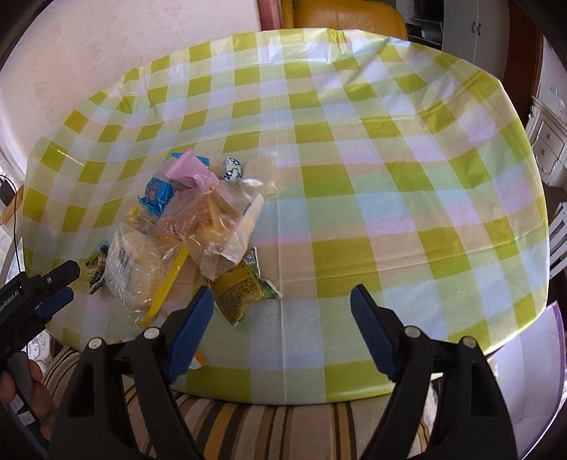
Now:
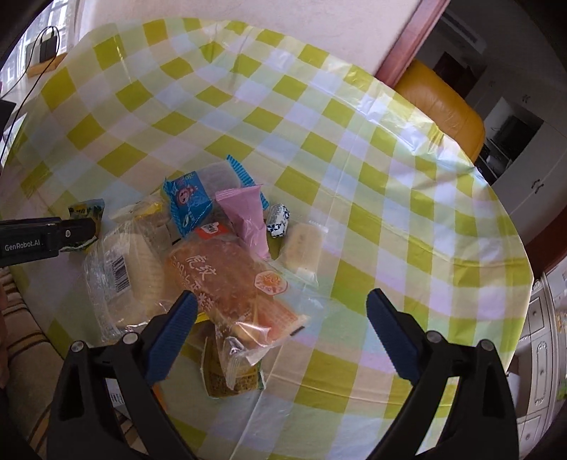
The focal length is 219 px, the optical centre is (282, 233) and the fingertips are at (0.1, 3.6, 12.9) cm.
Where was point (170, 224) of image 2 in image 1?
[153, 218]
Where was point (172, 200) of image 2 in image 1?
[147, 204]
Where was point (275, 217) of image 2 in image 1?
[225, 167]
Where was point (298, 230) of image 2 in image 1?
[250, 165]
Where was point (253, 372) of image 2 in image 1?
[247, 274]
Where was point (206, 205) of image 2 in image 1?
[166, 187]
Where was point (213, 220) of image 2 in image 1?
[175, 192]
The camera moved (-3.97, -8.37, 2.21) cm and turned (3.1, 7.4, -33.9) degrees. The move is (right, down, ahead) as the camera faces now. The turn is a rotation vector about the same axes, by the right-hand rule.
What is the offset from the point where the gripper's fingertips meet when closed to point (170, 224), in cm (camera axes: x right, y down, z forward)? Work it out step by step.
In image 1: (153, 218)
Lens distortion: too large to triangulate
Depth ≈ 17.9 cm
Right of the camera ≈ -10.0 cm
Down from the camera ≈ -0.8 cm
From the fingertips = (right, down, depth) − fingertips = (-10.0, -0.8, 17.9) − (0.1, 3.6, 12.9) = (-10.1, -4.4, 5.0) cm
Between the fingers? no
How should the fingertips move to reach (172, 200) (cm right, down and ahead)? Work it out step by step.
In image 1: (147, 204)
Lens distortion: too large to triangulate
Depth ≈ 18.6 cm
Right of the camera ≈ -10.4 cm
Down from the camera ≈ -3.1 cm
From the fingertips = (right, down, depth) − fingertips = (-10.4, -3.1, 18.6) − (0.1, 3.6, 12.9) = (-10.5, -6.7, 5.7) cm
Between the fingers? no
